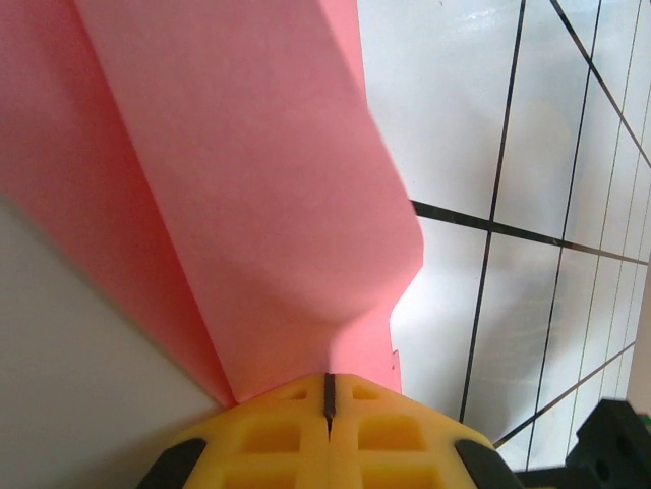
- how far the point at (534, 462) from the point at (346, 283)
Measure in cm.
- Around 22.4 centimetres, point to point.
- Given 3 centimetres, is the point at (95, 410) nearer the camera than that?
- no
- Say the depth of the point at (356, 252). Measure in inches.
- It's roughly 3.8 inches from the lens.
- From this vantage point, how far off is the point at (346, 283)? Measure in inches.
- About 3.8 inches.
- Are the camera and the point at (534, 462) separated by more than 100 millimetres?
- yes
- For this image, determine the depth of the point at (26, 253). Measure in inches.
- I'd estimate 2.1 inches.
